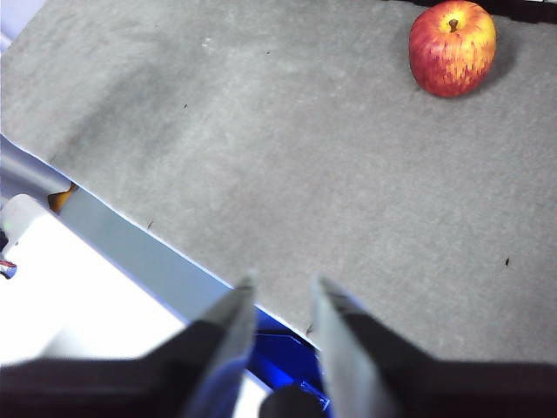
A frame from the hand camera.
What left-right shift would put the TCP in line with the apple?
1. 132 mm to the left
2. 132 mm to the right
2.
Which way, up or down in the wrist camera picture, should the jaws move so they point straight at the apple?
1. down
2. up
2.
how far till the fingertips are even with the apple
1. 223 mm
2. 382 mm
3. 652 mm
1.
